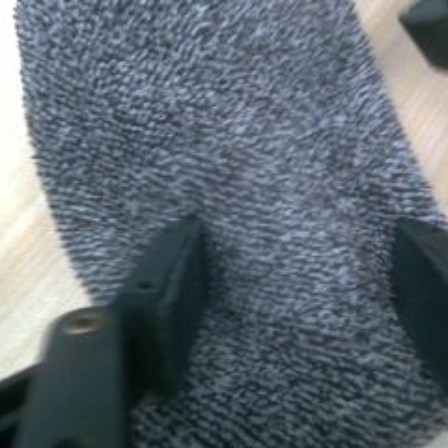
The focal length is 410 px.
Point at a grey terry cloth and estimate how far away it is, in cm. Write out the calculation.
Position in the image: (211, 112)
Edge pixels: (64, 240), (433, 197)
Span in the image = √((433 − 64)² + (240 − 197)²) = 371 px
Real span ≈ 8.8 cm
Depth = focal length × real span / span in the image = 410 × 8.8 / 371 = 9.7 cm
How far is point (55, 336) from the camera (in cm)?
6.0
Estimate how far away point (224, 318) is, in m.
0.089
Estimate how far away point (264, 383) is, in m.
0.082
